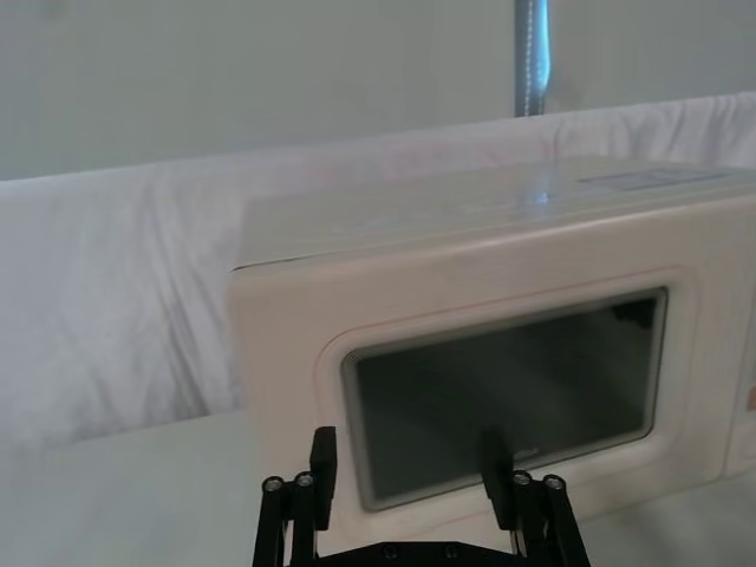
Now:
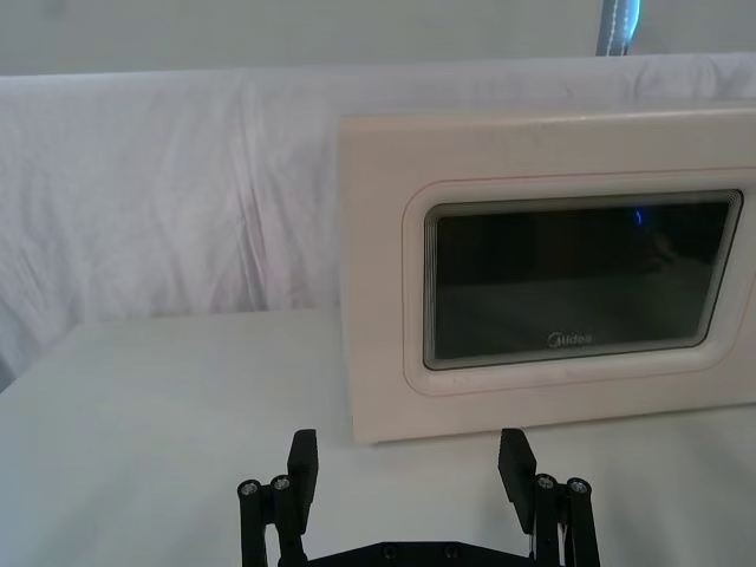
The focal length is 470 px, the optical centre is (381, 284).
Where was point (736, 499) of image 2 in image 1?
out of view
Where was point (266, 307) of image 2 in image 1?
[205, 408]
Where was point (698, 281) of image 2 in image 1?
[637, 376]
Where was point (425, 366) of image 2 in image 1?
[365, 510]
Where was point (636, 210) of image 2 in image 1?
[565, 320]
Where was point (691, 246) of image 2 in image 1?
[625, 344]
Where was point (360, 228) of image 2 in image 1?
[269, 389]
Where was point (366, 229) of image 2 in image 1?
[276, 389]
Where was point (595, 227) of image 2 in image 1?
[526, 343]
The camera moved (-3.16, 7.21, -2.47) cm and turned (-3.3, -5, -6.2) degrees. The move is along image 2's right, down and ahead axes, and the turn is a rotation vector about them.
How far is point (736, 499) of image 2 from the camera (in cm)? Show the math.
Match in image 1: out of view, so can't triangulate
Depth ≈ 32.7 cm
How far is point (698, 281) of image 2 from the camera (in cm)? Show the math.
Match in image 1: (637, 376)
Lens distortion: small
Without the rotation = (637, 376) rotated by (3.3, 5, 6.2) degrees = (679, 383)
Disparity in y = 383 - 281 = 102 px
Pixels from centre = 383 - 284 = 99 px
Depth = (focal length × move down - pixels from centre × move ahead) / disparity = (470 × 7.21 - 99 × (-2.47)) / 102 = (3388.7 - (-244.53)) / 102 = 3633.23 / 102 = 35.6 cm
